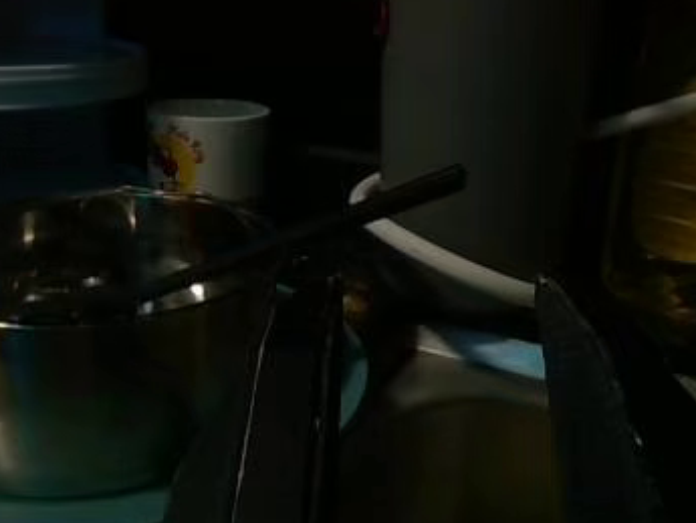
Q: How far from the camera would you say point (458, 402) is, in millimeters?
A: 403 millimeters
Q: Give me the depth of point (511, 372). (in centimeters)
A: 43.1 centimeters
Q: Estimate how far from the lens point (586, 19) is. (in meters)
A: 0.397 meters
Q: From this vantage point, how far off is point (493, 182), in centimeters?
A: 41.8 centimeters
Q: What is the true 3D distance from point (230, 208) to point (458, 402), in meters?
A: 0.146 meters
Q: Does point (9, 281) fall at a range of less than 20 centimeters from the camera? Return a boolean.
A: false
